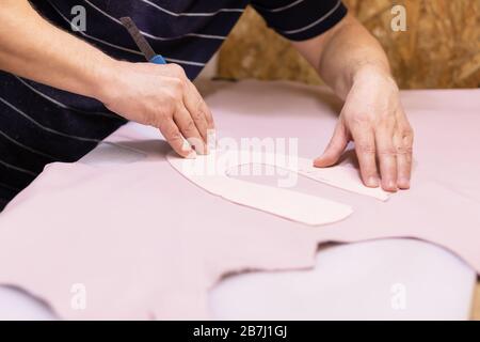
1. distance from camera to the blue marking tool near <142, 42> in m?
about 1.30 m
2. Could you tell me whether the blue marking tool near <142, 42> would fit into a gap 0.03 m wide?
yep
